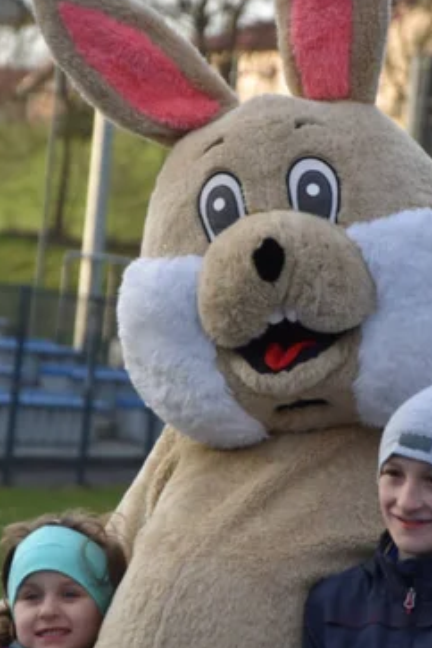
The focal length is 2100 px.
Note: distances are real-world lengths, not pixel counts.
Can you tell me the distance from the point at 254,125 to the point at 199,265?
1.03 feet

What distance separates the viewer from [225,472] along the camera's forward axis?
4069mm

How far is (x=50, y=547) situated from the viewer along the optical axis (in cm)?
399

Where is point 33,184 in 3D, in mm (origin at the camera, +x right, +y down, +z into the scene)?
(-4986, -3788, 57609)

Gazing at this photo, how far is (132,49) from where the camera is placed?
4.32m

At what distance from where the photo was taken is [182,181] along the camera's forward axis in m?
4.17

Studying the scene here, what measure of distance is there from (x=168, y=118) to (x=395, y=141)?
474 mm

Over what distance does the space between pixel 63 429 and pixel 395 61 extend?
3913 centimetres

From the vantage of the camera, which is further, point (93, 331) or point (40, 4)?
point (93, 331)

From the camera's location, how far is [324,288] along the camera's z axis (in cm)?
386

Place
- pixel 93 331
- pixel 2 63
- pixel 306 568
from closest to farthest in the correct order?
pixel 306 568 → pixel 93 331 → pixel 2 63

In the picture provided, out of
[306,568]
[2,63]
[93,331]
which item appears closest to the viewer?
[306,568]

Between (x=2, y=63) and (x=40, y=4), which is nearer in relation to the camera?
(x=40, y=4)

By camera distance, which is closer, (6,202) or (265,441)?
(265,441)

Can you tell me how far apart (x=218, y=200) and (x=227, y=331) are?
0.94 ft

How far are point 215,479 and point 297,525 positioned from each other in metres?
0.25

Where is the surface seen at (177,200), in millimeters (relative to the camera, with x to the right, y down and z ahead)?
(-75, -241, 4147)

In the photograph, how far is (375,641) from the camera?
136 inches

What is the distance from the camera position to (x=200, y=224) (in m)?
4.10

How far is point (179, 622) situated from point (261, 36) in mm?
44257

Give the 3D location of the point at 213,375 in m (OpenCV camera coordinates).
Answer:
(-0.01, 0.10, 4.01)

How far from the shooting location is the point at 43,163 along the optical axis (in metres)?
58.5

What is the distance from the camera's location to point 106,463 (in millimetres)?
22681
